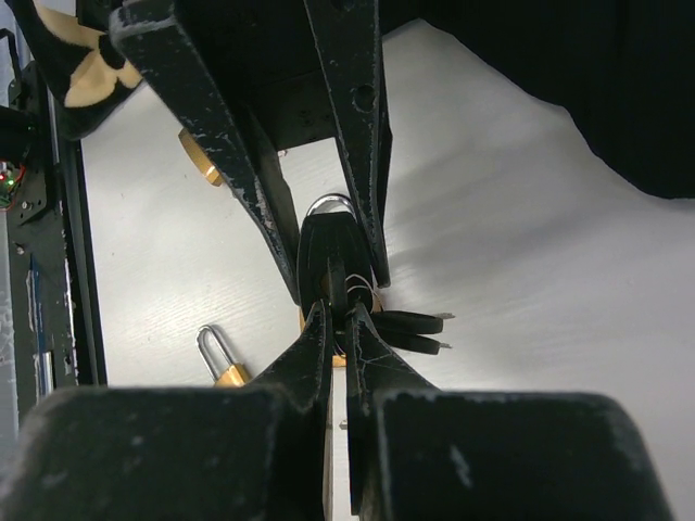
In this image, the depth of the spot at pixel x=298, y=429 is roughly 41 mm.
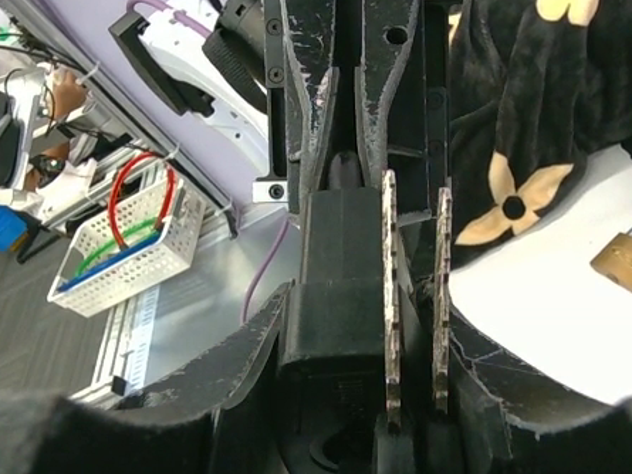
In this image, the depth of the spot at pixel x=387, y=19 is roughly 181 mm.
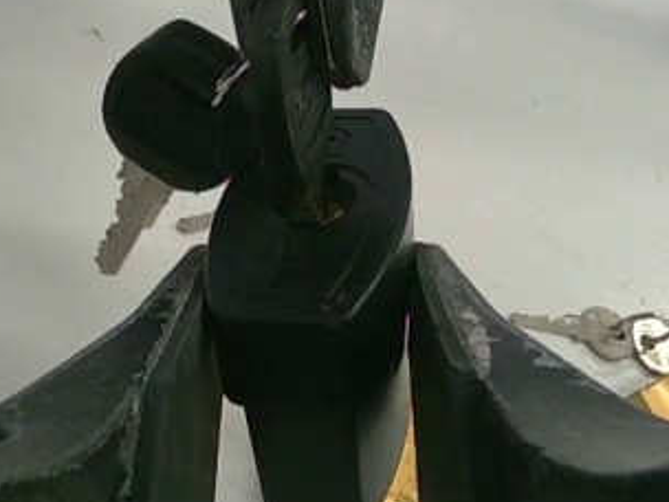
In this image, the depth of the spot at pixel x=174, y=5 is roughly 296 mm.
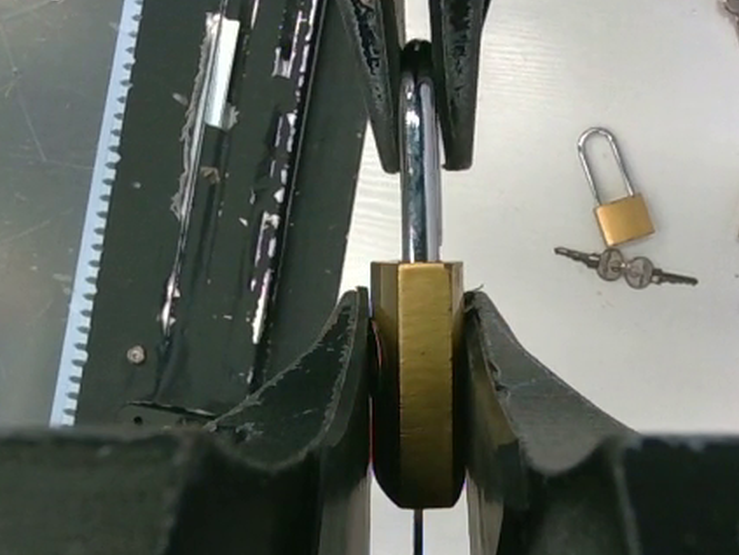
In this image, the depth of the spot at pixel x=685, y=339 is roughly 406 mm.
